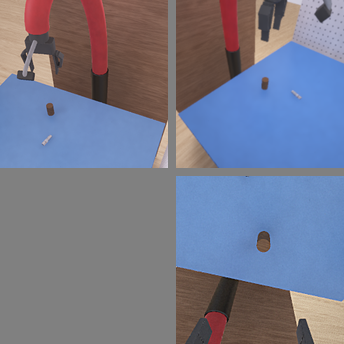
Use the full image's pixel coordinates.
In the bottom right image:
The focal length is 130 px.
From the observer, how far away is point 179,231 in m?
0.349

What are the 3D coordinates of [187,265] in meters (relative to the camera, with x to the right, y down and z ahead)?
(-0.206, 0.019, 0.395)

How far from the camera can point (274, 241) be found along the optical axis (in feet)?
1.146

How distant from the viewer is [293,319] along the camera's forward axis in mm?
766

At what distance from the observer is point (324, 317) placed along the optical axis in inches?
67.89

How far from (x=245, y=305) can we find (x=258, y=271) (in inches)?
18.22

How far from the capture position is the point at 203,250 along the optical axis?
0.371 metres

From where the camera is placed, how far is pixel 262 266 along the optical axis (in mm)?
387

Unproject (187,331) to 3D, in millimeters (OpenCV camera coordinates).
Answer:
(-324, 324, 577)

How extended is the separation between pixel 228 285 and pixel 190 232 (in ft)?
0.975

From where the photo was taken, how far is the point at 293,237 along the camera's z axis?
1.121ft

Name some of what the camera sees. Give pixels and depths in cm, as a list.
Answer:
- cylinder [263,241]: 29.4 cm

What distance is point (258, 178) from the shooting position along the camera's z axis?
0.291 metres
